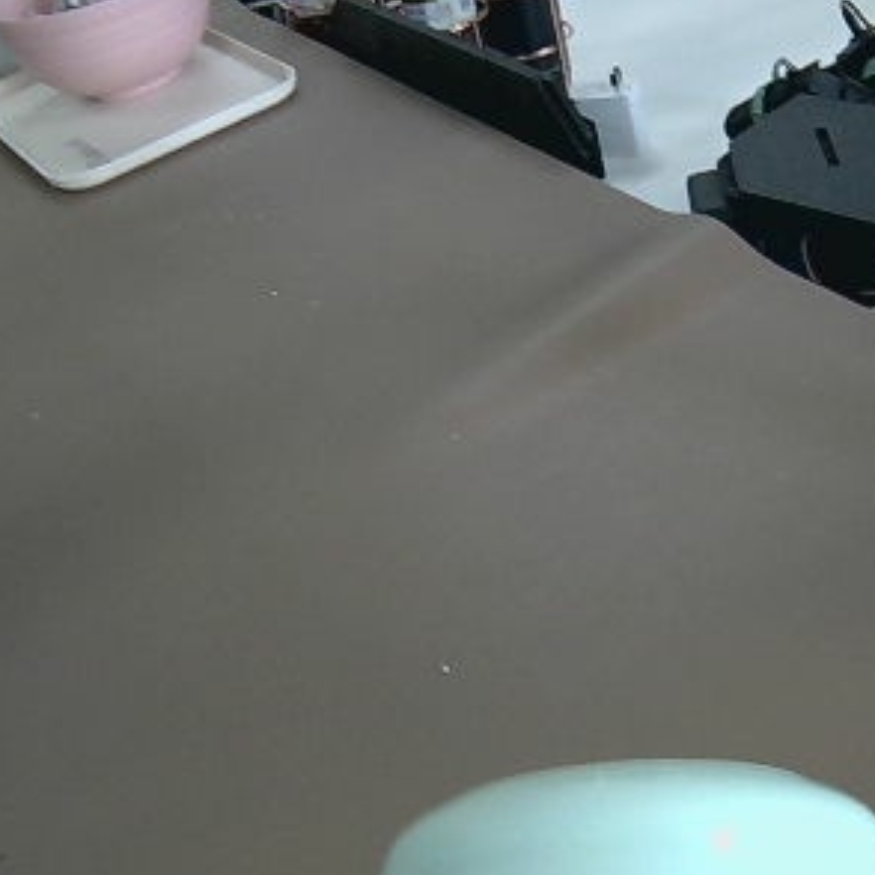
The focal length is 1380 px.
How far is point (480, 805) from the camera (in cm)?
13.4
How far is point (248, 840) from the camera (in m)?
0.52
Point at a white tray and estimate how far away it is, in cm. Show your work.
Location: (78, 141)
Endpoints: (3, 141), (294, 77)
Size in the image = √((294 − 3)² + (141 − 77)²) = 298 px
Actual size ≈ 25.7 cm
Distance = focal length × actual size / size in the image = 1380 × 25.7 / 298 = 119.0 cm
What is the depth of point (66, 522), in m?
0.72
